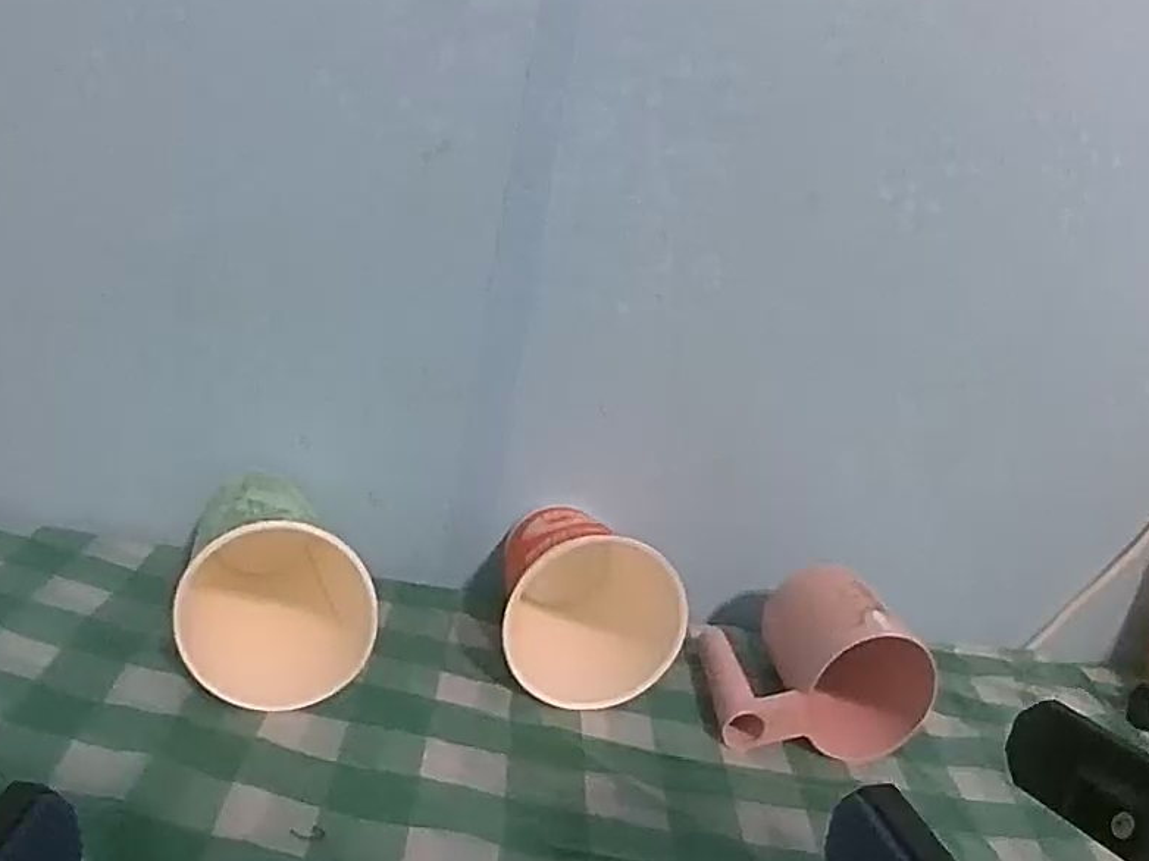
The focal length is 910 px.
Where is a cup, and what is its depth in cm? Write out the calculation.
Pixel: (278, 611)
Edges: (188, 671), (338, 539)
Apparent size = √((338 − 188)² + (671 − 539)²) = 200 px
Actual size ≈ 8.6 cm
Distance = focal length × actual size ÷ apparent size = 910 × 8.6 ÷ 200 = 39.1 cm
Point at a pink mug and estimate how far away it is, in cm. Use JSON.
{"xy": [833, 611], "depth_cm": 42.2}
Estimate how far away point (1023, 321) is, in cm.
46.2
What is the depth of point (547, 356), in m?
0.472
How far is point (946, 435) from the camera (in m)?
0.491
